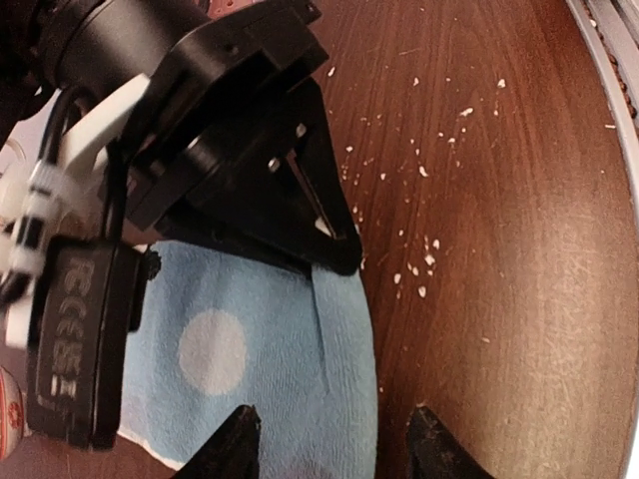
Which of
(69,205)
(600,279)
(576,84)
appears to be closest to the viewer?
(69,205)

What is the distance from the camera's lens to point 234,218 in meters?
0.100

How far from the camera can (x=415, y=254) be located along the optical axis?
15.1 centimetres

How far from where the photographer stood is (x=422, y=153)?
0.549ft

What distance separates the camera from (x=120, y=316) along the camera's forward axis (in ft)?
0.212

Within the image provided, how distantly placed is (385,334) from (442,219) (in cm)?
6.0

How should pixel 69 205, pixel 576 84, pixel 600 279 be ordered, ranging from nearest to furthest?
pixel 69 205 → pixel 600 279 → pixel 576 84

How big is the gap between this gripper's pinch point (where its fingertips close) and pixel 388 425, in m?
0.050

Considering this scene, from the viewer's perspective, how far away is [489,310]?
0.130 m

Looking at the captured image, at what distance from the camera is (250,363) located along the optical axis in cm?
15.3

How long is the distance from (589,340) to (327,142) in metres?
0.138

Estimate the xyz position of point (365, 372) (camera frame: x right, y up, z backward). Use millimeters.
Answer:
(16, -51, -132)

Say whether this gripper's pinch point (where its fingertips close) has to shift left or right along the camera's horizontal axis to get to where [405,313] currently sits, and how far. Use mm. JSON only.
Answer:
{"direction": "right", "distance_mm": 33}

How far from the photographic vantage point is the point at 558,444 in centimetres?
9.9

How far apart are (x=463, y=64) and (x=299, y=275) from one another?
16.4 centimetres

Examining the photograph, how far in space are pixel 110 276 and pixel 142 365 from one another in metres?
0.144

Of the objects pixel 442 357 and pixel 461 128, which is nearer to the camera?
pixel 442 357

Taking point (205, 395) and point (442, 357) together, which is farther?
point (205, 395)

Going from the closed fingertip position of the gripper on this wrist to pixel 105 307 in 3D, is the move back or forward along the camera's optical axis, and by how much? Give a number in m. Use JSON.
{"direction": "back", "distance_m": 0.031}

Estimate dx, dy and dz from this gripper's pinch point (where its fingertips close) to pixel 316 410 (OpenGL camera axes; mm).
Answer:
(-6, -16, -41)

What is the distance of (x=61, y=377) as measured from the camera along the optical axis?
0.171 ft

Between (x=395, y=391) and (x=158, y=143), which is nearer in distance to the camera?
(x=158, y=143)

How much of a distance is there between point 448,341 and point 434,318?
0.012 m

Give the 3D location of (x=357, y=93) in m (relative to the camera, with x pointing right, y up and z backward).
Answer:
(0.019, 0.101, -0.200)

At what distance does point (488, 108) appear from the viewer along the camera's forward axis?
161 mm

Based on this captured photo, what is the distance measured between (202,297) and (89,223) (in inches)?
4.27

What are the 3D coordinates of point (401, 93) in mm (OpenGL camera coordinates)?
(45, 96, -187)
